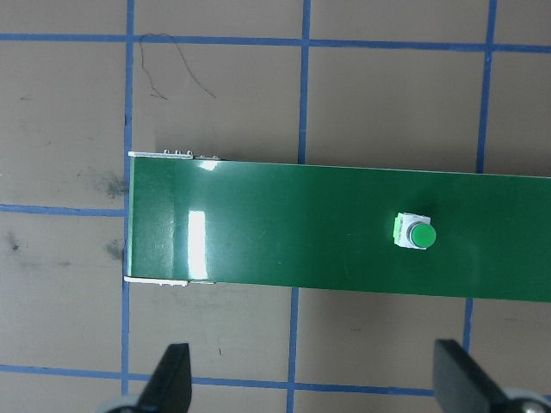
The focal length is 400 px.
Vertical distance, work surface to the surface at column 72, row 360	0cm
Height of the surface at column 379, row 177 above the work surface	7cm
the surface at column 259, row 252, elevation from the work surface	7cm
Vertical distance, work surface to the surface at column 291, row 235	7cm
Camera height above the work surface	55cm
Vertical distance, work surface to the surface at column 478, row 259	7cm
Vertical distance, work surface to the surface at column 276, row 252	7cm
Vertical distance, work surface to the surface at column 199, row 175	7cm
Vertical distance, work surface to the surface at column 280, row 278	7cm
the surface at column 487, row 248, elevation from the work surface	7cm
